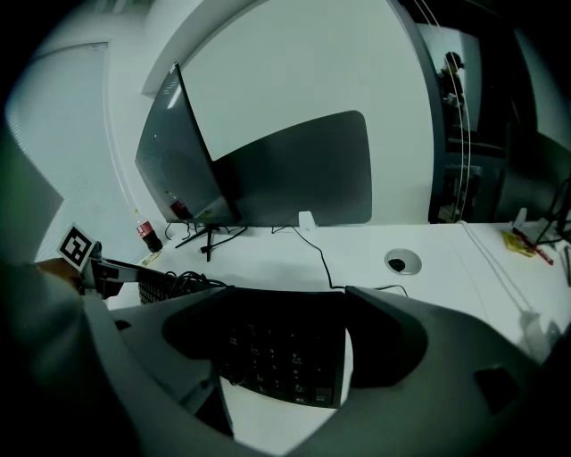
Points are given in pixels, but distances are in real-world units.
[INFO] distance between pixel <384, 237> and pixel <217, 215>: 39.9 centimetres
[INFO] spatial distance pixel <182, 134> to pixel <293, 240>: 35.4 centimetres
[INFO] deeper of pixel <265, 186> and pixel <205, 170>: pixel <265, 186>
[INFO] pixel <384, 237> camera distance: 25.8 centimetres
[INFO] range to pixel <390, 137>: 19.2 centimetres
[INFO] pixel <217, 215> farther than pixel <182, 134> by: 11.3 centimetres
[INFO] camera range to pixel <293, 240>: 35.0 centimetres
